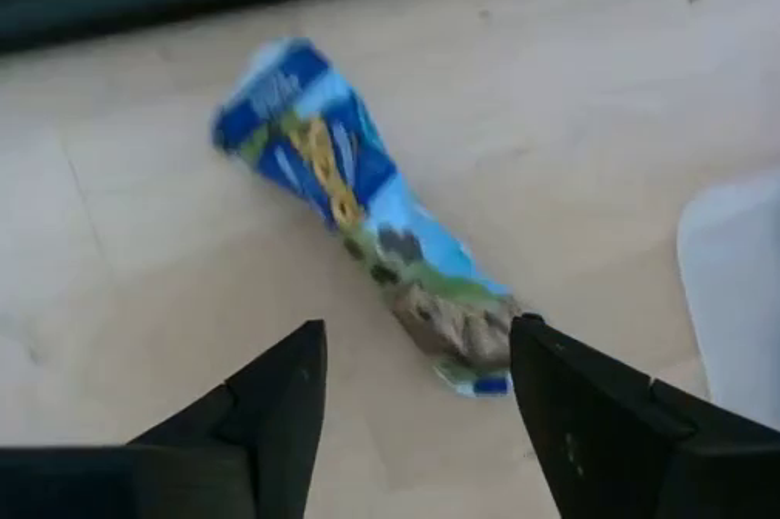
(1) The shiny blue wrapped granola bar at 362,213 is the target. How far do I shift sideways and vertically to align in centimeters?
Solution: 1.2 to the left, then 1.8 up
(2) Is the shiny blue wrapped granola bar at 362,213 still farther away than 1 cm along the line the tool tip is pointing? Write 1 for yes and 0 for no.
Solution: 1
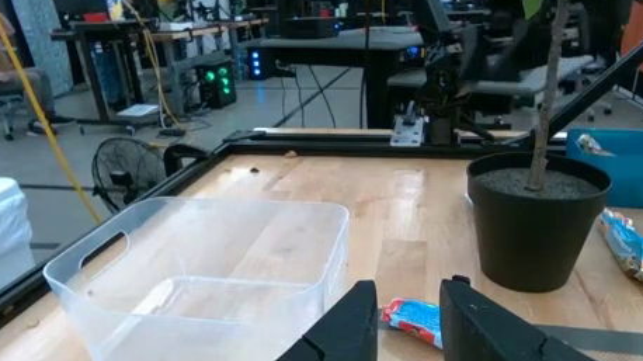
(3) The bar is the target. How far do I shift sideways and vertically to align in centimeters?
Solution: 3.0 to the right, then 14.6 down
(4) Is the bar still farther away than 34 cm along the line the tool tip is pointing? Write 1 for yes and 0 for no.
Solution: 0
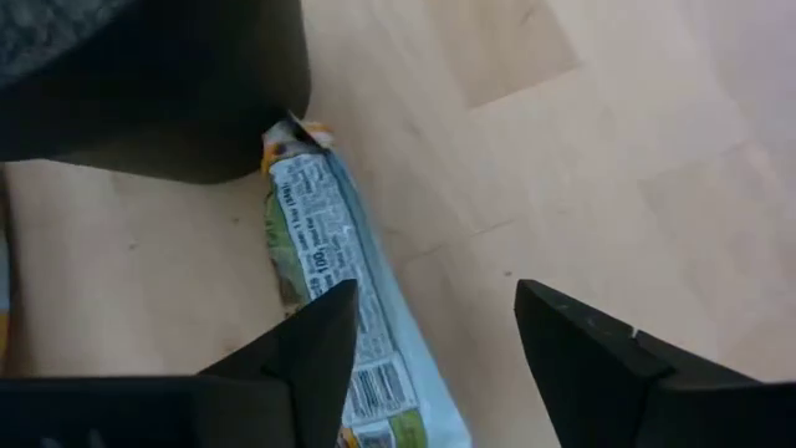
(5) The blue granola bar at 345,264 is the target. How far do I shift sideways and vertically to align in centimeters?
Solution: 2.7 to the left, then 0.1 up
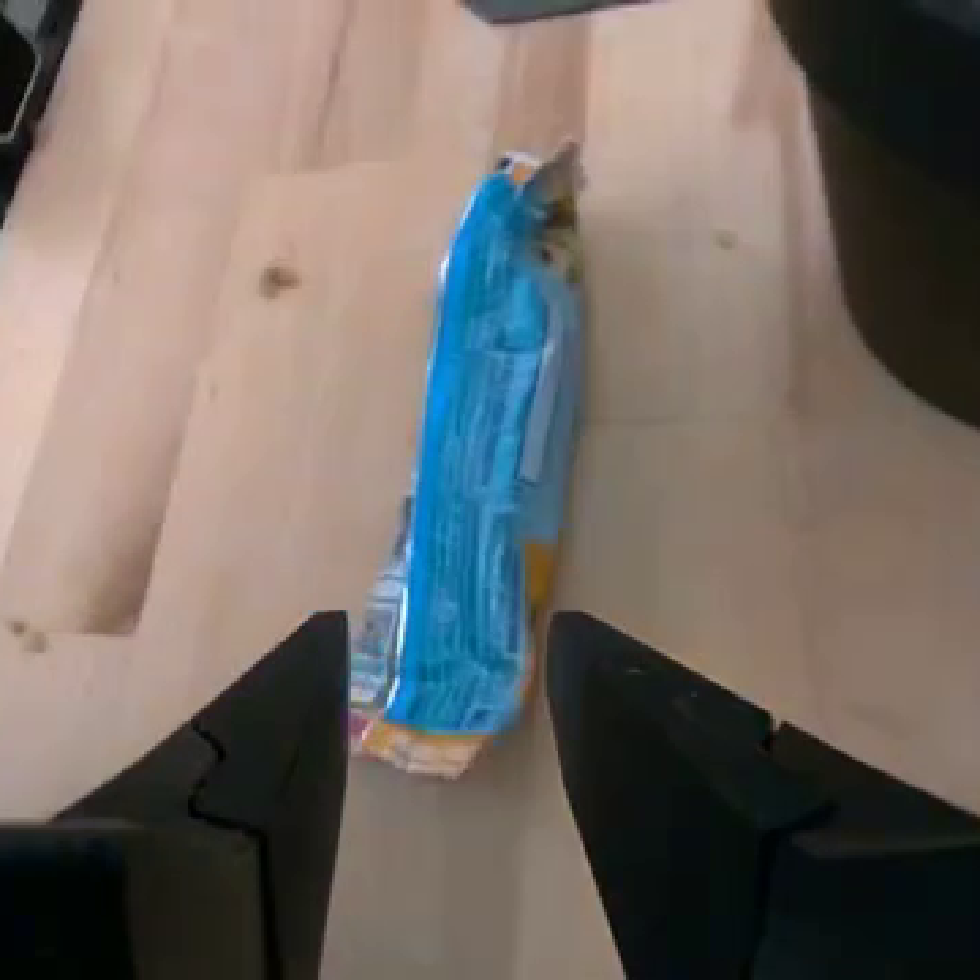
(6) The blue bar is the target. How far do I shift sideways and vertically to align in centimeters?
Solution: 1.0 to the right, then 0.5 up
